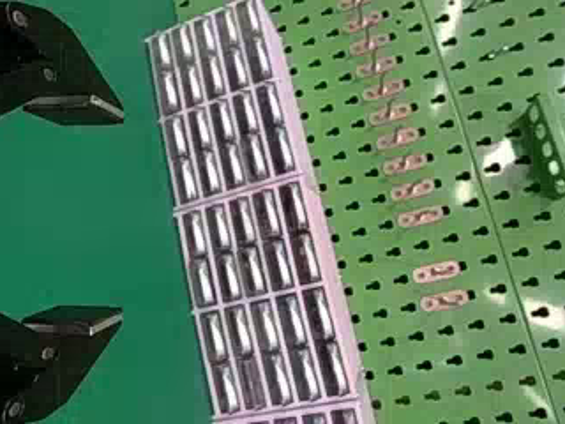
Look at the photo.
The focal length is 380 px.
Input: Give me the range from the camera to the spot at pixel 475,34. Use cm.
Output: Roughly 69.0 centimetres from the viewpoint.
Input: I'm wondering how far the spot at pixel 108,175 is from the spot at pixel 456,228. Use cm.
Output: Somewhere around 55.7 centimetres.
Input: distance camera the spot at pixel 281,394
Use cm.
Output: 54.5 centimetres, roughly.
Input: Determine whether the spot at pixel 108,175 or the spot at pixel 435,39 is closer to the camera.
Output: The spot at pixel 108,175, it seems.
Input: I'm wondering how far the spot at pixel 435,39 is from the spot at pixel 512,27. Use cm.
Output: approx 13.2 centimetres
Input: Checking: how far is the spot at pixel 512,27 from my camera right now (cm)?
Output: It's 67.1 centimetres away.
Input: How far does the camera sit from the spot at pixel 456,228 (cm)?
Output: It's roughly 65.6 centimetres from the lens.
